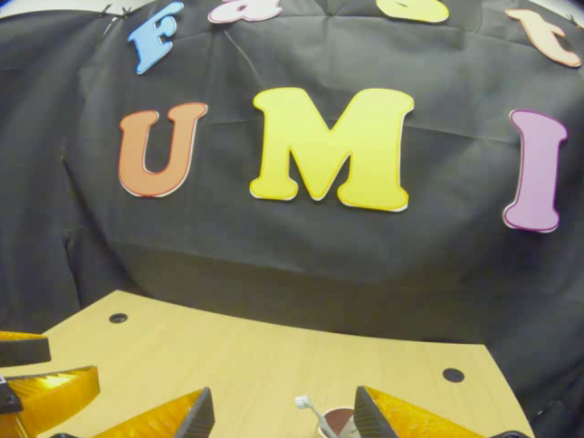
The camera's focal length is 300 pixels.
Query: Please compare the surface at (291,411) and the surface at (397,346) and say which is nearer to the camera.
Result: surface at (291,411)
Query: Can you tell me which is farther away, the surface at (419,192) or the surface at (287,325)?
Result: surface at (287,325)
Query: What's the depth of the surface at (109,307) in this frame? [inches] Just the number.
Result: 25.6
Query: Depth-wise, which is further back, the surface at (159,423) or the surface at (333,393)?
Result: surface at (333,393)
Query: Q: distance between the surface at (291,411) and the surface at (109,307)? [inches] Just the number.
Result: 23.0
